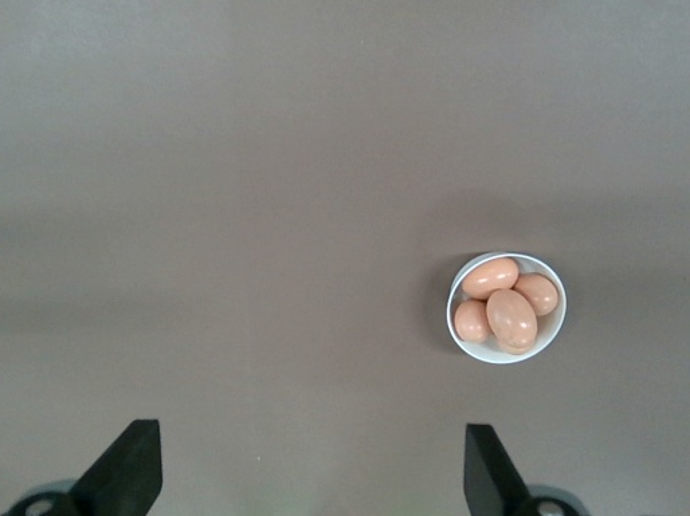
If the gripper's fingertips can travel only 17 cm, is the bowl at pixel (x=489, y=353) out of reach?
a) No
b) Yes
b
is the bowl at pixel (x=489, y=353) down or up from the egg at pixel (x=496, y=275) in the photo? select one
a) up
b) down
b
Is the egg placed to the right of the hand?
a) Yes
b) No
a
